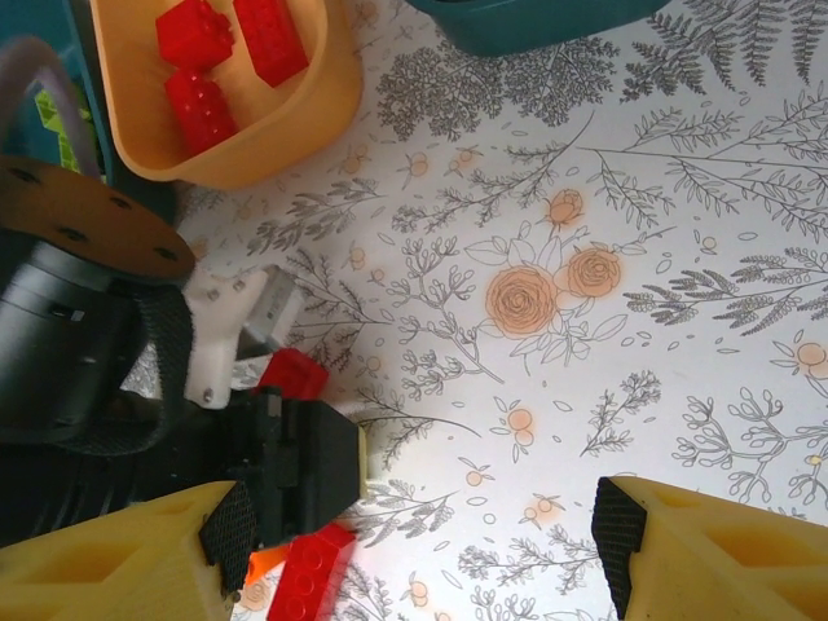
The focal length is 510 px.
The end effector points straight at the orange tub located at [291, 119] after shifting 0.070 m left and 0.049 m up.
For the fingertips to be even with the orange tub located at [291, 119], the arm must advance 0.231 m.
